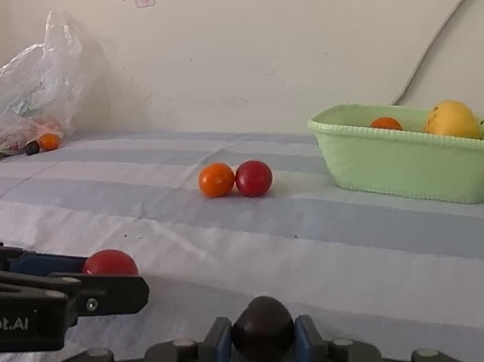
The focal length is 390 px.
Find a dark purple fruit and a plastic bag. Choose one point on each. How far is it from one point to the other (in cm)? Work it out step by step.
Dark purple fruit: pixel (262, 336), depth ~ 13.7 cm
Plastic bag: pixel (25, 97), depth ~ 51.8 cm
Offset across the image ~ 46.9 cm
Depth offset = 51.8 - 13.7 = 38.1 cm
Straight-line distance = sqrt(offset across the image**2 + depth offset**2) = sqrt(46.9**2 + 38.1**2) = 60.4 cm
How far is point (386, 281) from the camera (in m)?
0.198
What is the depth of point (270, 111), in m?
0.530
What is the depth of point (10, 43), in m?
0.585
